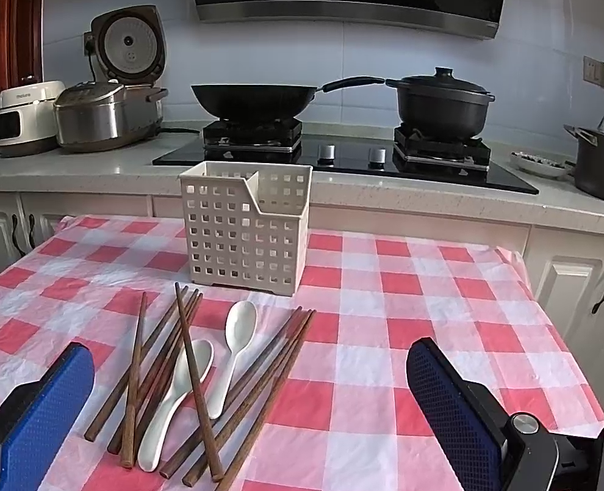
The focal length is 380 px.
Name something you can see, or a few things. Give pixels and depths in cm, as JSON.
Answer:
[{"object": "red-and-white checked tablecloth", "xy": [371, 448], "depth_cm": 26.6}, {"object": "cream perforated utensil basket", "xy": [246, 228], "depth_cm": 43.5}]

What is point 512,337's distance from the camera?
39.7cm

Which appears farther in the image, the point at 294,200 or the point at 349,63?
the point at 349,63

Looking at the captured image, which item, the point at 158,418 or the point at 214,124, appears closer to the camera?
the point at 158,418

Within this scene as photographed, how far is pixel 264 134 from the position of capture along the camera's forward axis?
831 mm

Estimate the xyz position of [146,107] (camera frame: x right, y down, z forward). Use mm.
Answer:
(-431, -392, 950)

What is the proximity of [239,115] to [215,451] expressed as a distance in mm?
735

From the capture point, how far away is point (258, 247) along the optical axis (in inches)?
17.50

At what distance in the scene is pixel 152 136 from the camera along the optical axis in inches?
41.09

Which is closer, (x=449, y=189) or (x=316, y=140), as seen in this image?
(x=449, y=189)

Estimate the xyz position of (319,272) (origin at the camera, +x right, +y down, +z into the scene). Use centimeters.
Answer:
(2.5, 3.8, 53.1)

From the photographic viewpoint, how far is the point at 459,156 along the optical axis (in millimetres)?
794

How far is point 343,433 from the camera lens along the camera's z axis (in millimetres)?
279

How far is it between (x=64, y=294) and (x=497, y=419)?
0.506m

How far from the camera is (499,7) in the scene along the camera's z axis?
815 millimetres

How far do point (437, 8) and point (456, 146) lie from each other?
45.1cm

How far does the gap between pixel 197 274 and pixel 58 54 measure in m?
1.277

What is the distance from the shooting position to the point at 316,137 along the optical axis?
3.457ft
